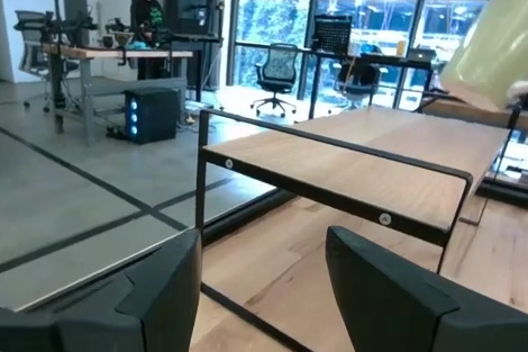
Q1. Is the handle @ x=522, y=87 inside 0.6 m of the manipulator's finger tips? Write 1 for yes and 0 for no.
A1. 1

